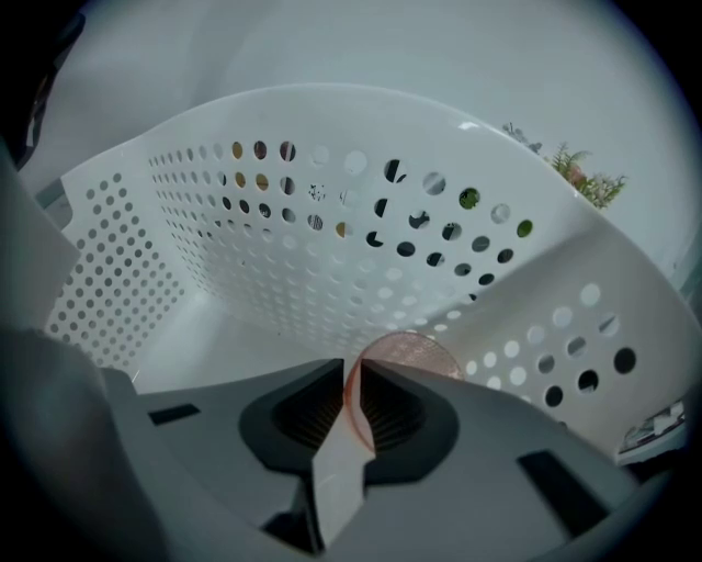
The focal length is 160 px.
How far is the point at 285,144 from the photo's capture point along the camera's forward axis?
0.192 ft

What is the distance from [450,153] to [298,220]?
2.88 inches

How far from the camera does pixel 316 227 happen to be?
0.273ft

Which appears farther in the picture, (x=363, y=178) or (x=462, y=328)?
(x=462, y=328)

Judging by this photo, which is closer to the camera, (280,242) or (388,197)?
(388,197)

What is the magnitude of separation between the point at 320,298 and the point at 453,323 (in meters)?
0.095

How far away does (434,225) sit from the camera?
0.066 metres

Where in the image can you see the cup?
(408, 350)

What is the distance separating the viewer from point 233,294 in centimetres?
15.1

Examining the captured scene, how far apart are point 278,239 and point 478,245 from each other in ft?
0.349

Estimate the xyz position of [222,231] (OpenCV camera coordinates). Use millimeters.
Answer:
(-92, -34, 98)

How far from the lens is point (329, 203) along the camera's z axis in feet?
0.234

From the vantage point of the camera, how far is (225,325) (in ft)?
0.574

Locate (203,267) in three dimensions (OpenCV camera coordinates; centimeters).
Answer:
(-15.2, -1.2, 13.7)

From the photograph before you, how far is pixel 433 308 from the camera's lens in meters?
0.097

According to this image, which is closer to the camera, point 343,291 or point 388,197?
point 388,197

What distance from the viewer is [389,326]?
5.16 inches

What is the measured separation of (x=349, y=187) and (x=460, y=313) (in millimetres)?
98
